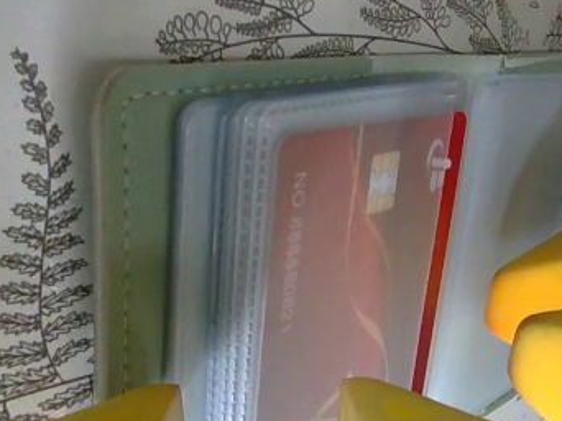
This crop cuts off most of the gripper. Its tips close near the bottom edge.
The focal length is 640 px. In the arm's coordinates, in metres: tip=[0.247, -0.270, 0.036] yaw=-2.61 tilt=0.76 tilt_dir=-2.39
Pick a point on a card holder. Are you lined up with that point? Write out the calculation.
Card holder: pixel (133, 245)
Going straight down, the gripper lands at: (222, 385)
Offset right in the image: about -0.009 m
Offset up in the image: about 0.024 m
Image right, in the arm's axes = (cos(yaw), sin(yaw)) = (cos(-2.61), sin(-2.61)) = (-0.862, -0.507)
Image up, in the arm's axes = (-sin(yaw), cos(yaw)) = (0.507, -0.862)
Move = offset right * image right + offset up * image up = -0.009 * (-0.862, -0.507) + 0.024 * (0.507, -0.862) = (0.020, -0.016) m
New position = tip + move = (0.247, -0.270) + (0.020, -0.016) = (0.267, -0.286) m
Distance to move = sqrt(0.020^2 + (-0.016)^2) = 0.026 m
Lined up (within 0.02 m)? 0.026 >= 0.02, so no
